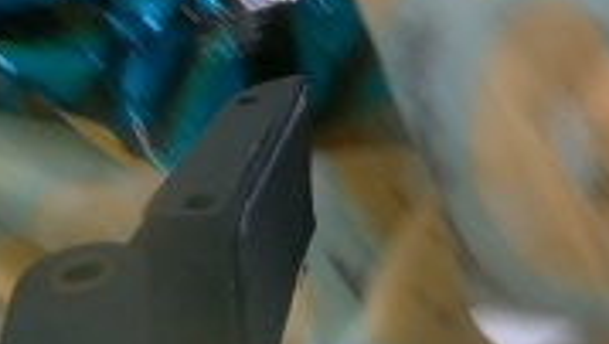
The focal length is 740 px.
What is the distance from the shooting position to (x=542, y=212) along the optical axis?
0.09m

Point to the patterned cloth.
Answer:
(535, 18)

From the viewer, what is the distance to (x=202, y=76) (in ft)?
0.47

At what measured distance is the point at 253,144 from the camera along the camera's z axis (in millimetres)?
84

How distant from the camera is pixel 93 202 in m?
0.15

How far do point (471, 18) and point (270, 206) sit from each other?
4.0 cm

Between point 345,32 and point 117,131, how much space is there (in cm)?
4.9

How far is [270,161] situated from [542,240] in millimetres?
38

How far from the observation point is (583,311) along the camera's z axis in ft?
0.33

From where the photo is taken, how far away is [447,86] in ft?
0.32

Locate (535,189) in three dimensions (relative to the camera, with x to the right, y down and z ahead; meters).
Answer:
(0.030, 0.002, 0.094)

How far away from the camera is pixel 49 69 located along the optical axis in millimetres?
156

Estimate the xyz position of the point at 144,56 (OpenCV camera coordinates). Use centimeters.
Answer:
(-3.0, -2.3, 15.0)

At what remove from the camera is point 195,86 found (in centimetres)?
14.5
